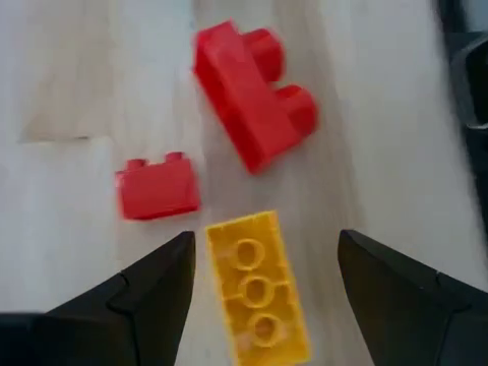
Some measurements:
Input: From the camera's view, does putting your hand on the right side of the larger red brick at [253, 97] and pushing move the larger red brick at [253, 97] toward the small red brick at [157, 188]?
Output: yes
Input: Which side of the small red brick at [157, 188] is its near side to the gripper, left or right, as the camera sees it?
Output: right
